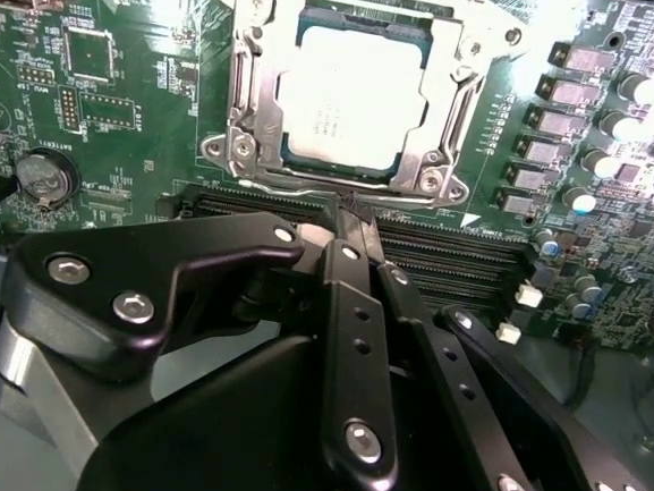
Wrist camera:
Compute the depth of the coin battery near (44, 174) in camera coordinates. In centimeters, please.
17.0

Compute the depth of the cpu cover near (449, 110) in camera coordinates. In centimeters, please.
15.3

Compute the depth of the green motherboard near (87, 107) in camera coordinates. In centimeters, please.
16.2

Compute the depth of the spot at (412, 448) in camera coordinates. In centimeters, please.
7.5

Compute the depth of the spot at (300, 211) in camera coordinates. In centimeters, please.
17.9

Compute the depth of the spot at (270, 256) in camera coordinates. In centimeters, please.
10.4

